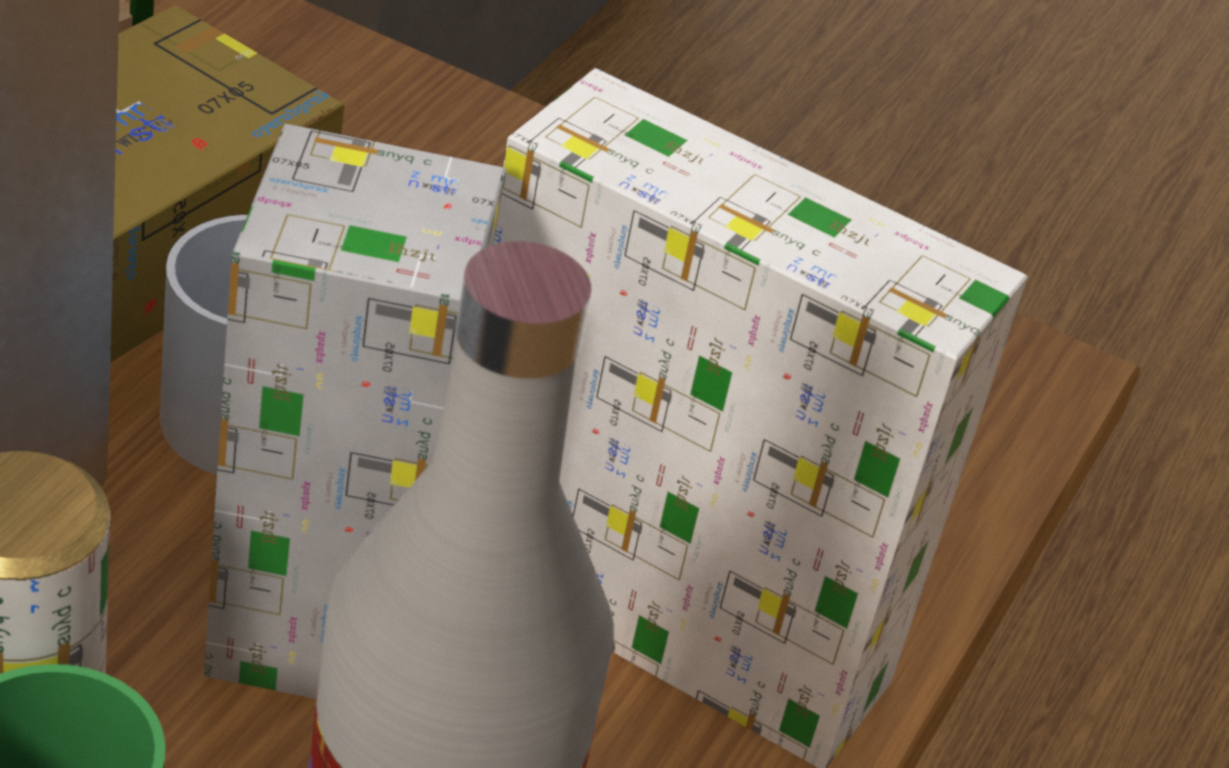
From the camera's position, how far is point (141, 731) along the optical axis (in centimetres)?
73.6

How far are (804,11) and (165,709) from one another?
2214mm

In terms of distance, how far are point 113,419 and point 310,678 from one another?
15.8 cm

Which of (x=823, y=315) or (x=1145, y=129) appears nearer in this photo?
(x=823, y=315)

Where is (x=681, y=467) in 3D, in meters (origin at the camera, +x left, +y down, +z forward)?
(-0.022, 0.028, 0.838)

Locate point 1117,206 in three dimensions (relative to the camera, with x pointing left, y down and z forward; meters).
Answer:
(-0.557, -0.196, 2.759)

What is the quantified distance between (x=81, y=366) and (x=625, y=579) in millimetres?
204

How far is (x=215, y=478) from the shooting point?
37.11 inches

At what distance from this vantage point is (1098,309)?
2.612 meters

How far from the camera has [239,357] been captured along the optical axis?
2.527 ft

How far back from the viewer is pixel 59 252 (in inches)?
31.72

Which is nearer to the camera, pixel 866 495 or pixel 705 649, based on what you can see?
pixel 866 495

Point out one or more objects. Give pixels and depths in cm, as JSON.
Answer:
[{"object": "box", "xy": [330, 379], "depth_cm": 77.1}]

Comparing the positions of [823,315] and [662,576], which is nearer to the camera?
[823,315]

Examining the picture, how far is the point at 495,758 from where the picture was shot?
63.5 cm

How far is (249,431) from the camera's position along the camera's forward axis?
790 mm

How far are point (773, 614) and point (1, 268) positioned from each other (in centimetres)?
28.3

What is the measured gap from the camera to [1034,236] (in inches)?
106.01
